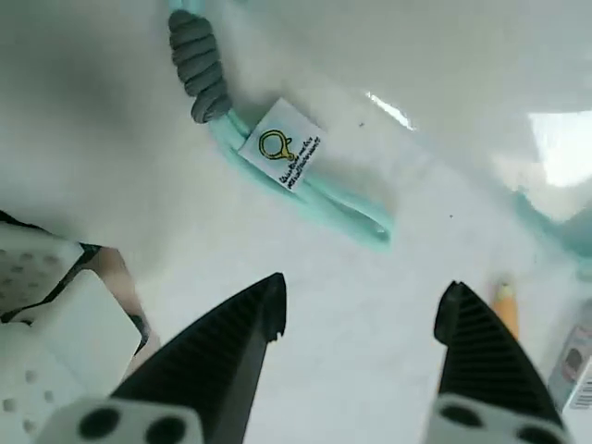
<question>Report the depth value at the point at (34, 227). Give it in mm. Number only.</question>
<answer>202</answer>
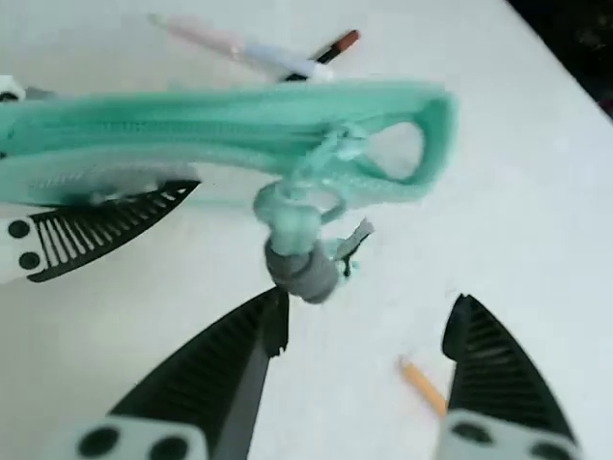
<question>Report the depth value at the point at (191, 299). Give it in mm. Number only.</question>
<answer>311</answer>
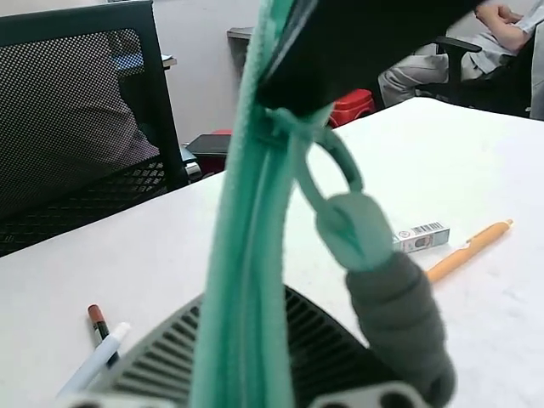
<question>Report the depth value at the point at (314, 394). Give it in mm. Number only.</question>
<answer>79</answer>
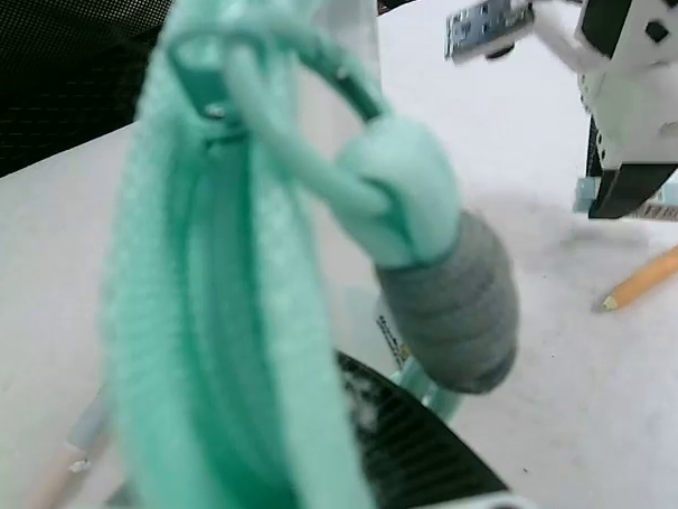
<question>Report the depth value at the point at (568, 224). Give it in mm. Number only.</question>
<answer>316</answer>
